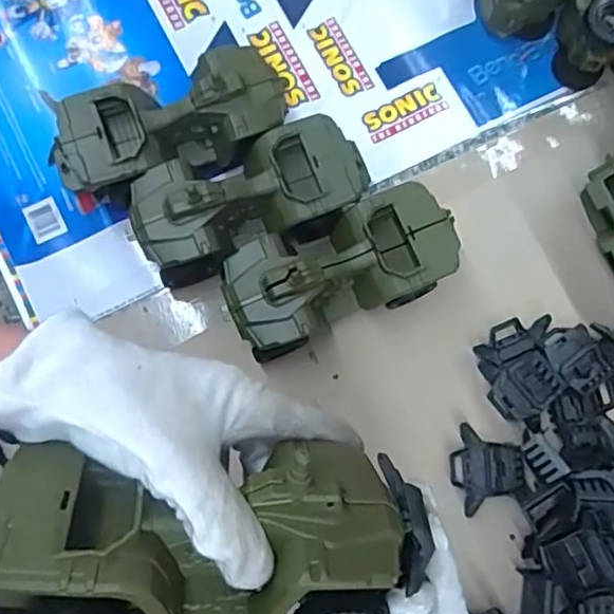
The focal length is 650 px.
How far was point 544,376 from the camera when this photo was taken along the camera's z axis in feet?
1.66

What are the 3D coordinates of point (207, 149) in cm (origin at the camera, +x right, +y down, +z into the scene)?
(-8.2, -13.0, 54.1)

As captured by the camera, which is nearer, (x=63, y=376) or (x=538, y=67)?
(x=63, y=376)

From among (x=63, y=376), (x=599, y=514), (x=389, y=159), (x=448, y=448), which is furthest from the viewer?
(x=389, y=159)

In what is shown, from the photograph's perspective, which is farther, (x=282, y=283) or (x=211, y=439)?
(x=282, y=283)

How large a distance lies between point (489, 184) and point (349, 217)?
0.484 feet

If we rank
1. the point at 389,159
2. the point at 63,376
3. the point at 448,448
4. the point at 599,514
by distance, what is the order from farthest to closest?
1. the point at 389,159
2. the point at 448,448
3. the point at 599,514
4. the point at 63,376

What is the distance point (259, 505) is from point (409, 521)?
0.07 m

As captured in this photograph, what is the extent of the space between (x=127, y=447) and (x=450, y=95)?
45.8 centimetres

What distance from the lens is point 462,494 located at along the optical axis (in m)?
0.51

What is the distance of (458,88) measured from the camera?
59.6cm

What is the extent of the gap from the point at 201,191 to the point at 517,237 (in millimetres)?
267

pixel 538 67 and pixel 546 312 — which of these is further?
pixel 538 67

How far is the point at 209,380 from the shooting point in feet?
0.98

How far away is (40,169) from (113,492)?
0.35m

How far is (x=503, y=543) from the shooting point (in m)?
0.50

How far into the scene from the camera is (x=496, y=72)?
1.963ft

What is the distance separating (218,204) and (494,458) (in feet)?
0.95

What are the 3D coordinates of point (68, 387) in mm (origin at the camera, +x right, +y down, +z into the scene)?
(-100, 34, 273)

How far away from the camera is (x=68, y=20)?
59.2 centimetres

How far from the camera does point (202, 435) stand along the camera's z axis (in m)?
0.28

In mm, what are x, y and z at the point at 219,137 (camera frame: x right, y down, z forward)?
(-71, -138, 533)

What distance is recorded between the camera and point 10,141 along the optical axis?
1.881 ft
